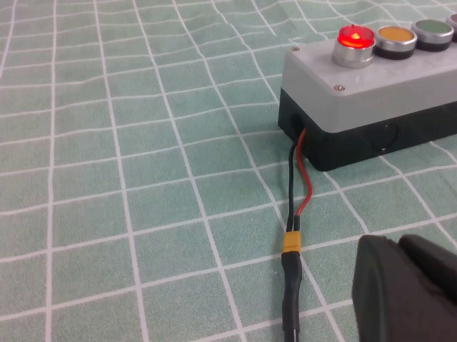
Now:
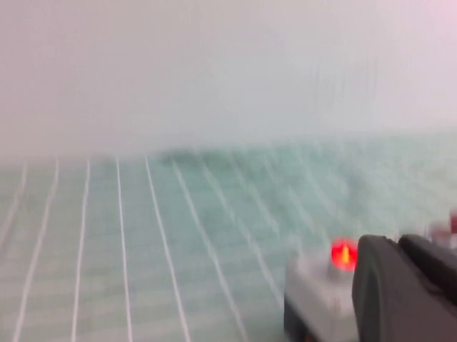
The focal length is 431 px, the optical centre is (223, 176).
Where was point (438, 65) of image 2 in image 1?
out of view
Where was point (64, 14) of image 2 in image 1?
out of view
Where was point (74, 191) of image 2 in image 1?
out of view
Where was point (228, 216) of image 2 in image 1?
[218, 12]
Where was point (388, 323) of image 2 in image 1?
on the gripper
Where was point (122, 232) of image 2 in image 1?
[97, 28]
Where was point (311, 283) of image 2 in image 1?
[313, 68]
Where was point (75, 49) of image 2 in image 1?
out of view
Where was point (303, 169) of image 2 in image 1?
out of view
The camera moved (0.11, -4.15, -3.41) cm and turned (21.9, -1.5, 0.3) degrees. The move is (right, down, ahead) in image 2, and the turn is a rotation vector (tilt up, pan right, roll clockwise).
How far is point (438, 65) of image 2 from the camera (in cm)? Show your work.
Same point in image 1: out of view, so can't triangulate
Estimated depth ≈ 85.9 cm
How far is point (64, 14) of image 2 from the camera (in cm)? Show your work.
Same point in image 1: out of view, so can't triangulate
Estimated depth ≈ 65.2 cm
